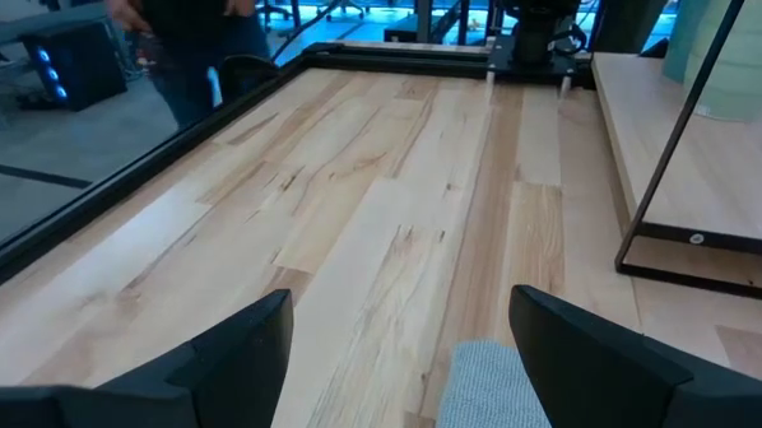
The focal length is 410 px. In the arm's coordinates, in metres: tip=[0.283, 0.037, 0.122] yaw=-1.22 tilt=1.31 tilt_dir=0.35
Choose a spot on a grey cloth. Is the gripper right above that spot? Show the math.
Grey cloth: at (491, 422)
Going straight down, the gripper lands: below the picture
Offset right in the picture ~ 0.050 m
Offset up in the picture ~ 0.029 m
Picture right, in the arm's axes = (cos(yaw), sin(yaw)) = (cos(-1.22), sin(-1.22)) = (0.344, -0.939)
Picture up, in the arm's axes = (-sin(yaw), cos(yaw)) = (0.939, 0.344)
Move = offset right * picture right + offset up * picture up = 0.050 * (0.344, -0.939) + 0.029 * (0.939, 0.344) = (0.044, -0.037) m
Goal = tip + move = (0.283, 0.037) + (0.044, -0.037) = (0.327, 0.000) m
Distance to move = sqrt(0.044**2 + (-0.037)**2) = 0.057 m
Lined up (within 0.02 m)? 0.057 >= 0.02, so no
